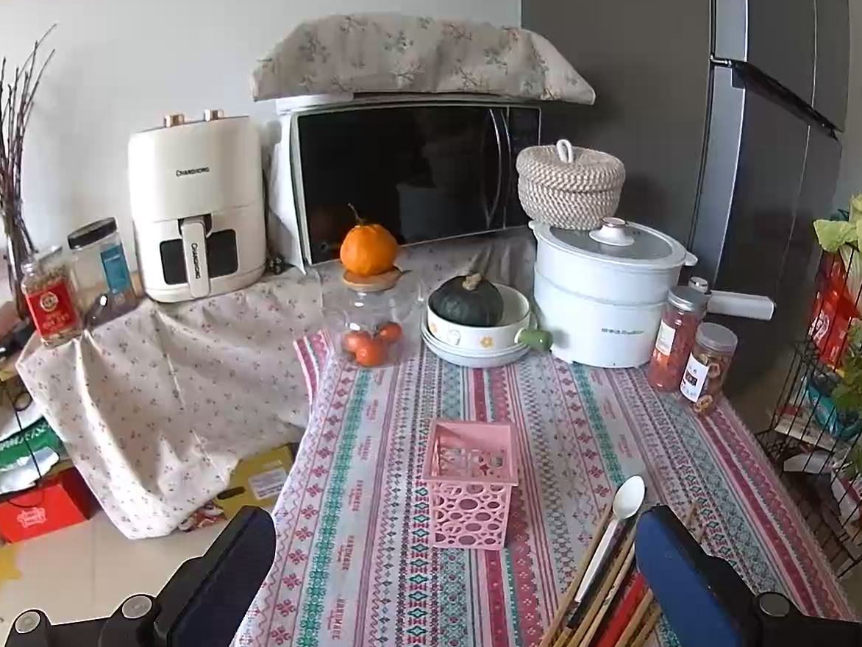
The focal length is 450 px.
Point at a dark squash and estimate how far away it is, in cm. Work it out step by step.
Position in the image: (469, 299)
Edges: (429, 299), (502, 299)
Span in the image = 502 - 429 = 73 px
Real span ≈ 10.7 cm
Distance from the camera = focal length · real span / span in the image = 450 · 10.7 / 73 = 66.0 cm
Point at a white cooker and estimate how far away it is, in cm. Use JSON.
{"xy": [600, 285], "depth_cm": 57.8}
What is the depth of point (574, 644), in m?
0.32
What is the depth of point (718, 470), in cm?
48.8
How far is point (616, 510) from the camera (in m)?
0.45
